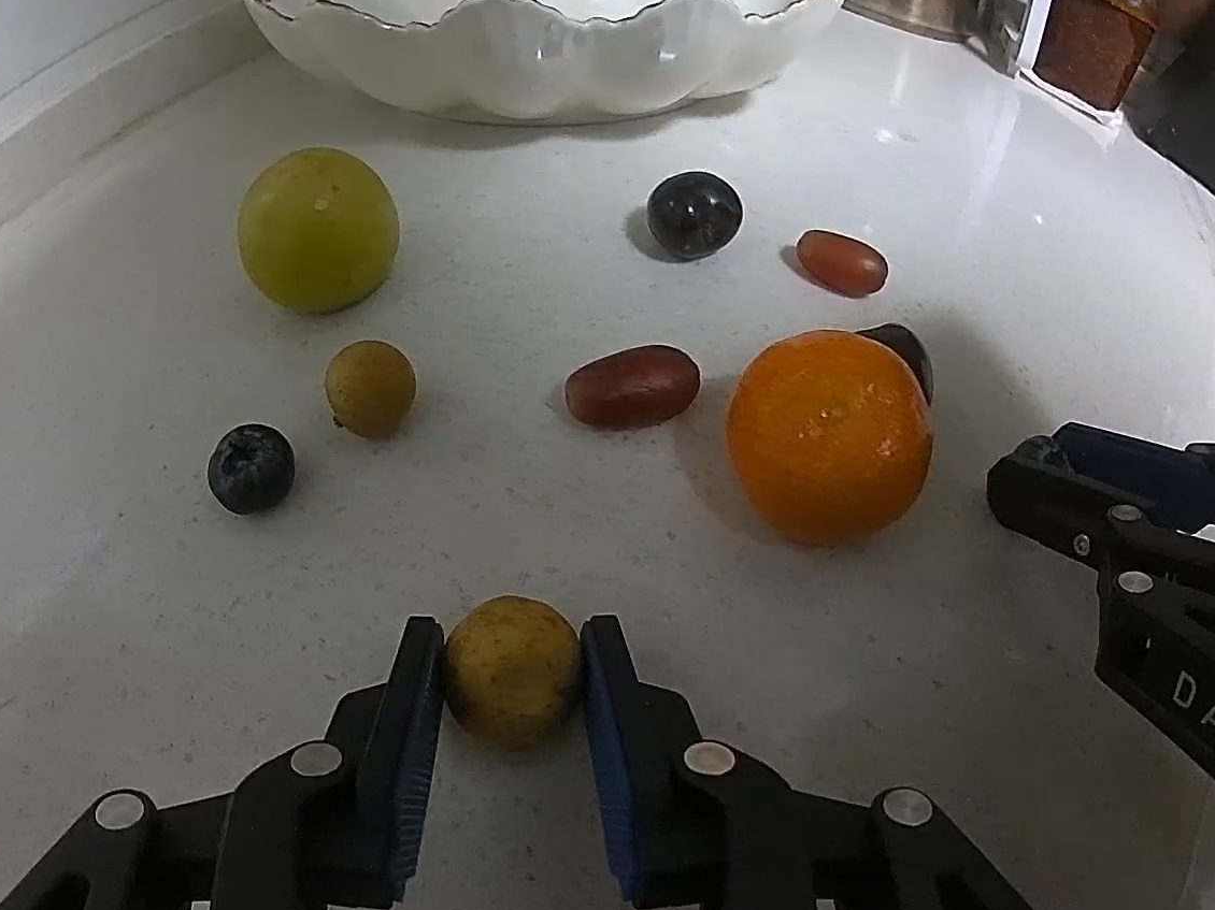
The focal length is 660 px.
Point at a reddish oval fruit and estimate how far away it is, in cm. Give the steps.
Position in the image: (628, 390)
Edges: (566, 405), (699, 372)
Span in the image = √((699 - 566)² + (405 - 372)²) = 137 px
Actual span ≈ 3.2 cm
Depth = focal length · actual span / span in the image = 660 · 3.2 / 137 = 15.4 cm
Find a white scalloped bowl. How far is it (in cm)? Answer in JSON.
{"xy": [557, 16], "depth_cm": 16.3}
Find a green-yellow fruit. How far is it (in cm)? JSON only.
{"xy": [317, 220], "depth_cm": 16.1}
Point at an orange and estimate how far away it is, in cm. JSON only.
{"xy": [826, 414], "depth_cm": 11.3}
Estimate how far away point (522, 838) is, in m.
0.107
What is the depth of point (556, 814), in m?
0.109
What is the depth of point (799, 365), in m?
0.119
